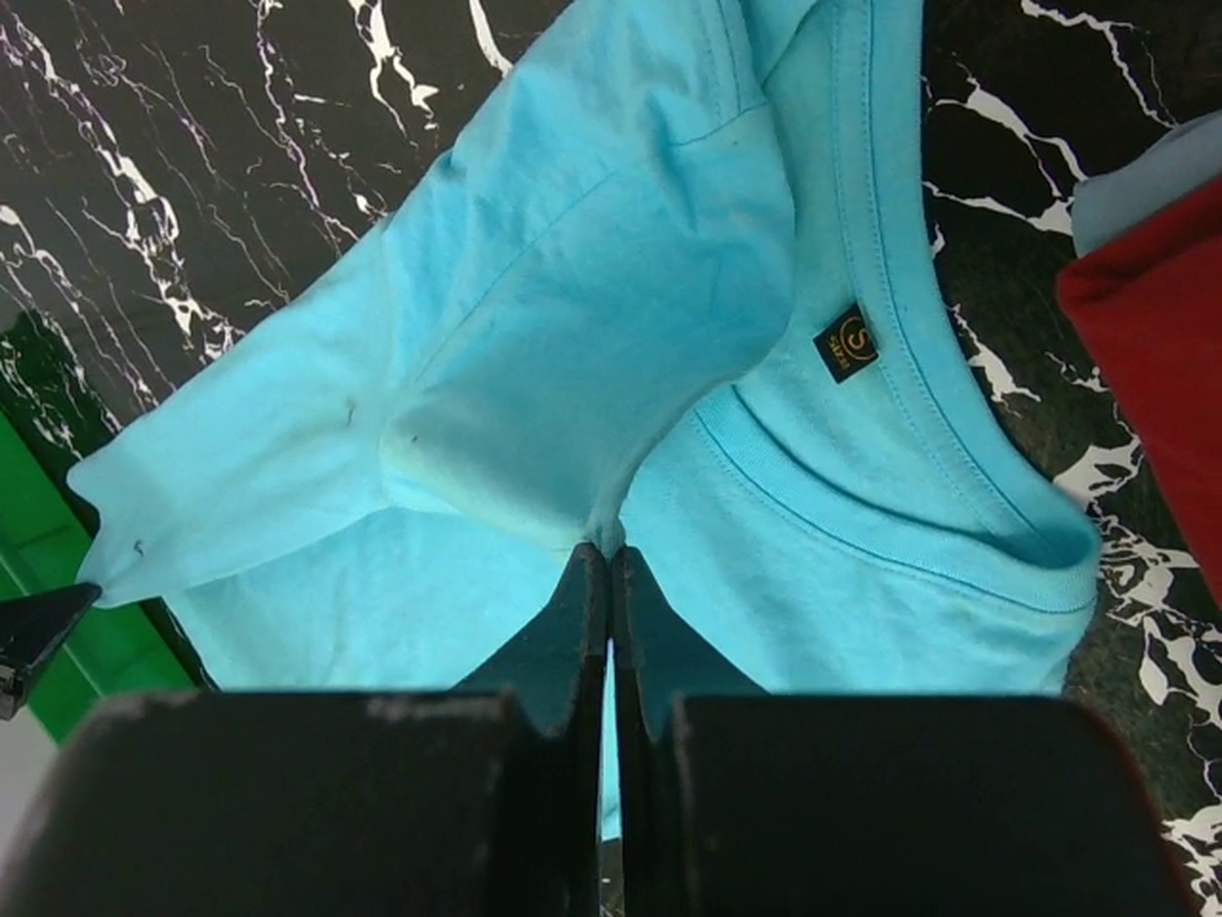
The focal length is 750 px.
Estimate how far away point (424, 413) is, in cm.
24.3
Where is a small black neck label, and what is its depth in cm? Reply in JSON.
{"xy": [846, 348], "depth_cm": 22.1}
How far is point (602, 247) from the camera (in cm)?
22.9
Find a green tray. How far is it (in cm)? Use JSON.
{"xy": [117, 654], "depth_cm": 59.8}
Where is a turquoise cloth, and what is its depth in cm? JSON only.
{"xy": [354, 507], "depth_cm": 38.2}
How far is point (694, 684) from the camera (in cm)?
8.2
